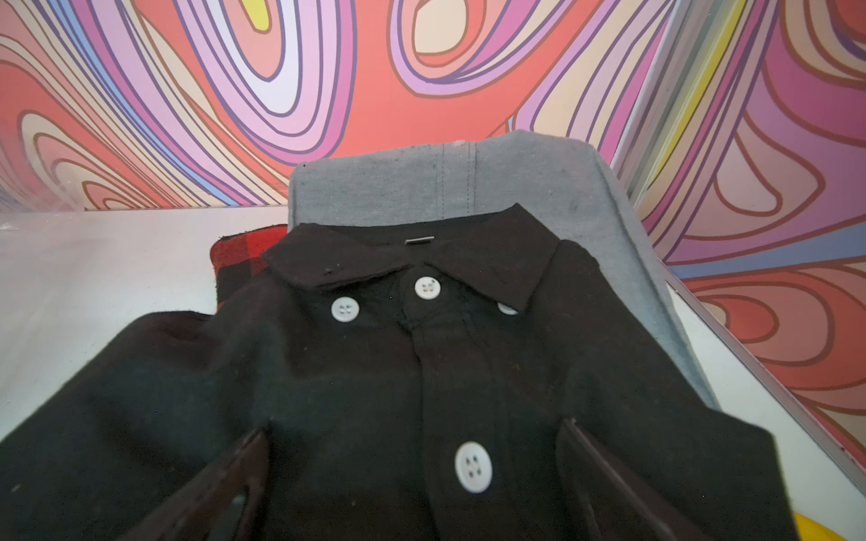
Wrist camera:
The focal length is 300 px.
<question>Does the white button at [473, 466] need to move down or up in the image so that it reaches the grey cloth at [425, 183]?
[A] up
[B] down</question>
<answer>[A] up</answer>
<question>In this photo, which way must the shirt at [389, 350] travel vertically to reach the grey cloth at [425, 183]: up or down?
[A] up
[B] down</question>
<answer>[A] up</answer>
<question>In camera depth, does carrying the white button to the grey cloth at [425, 183] take it farther from the lens or closer to the lens?
[A] closer
[B] farther</question>
<answer>[B] farther</answer>
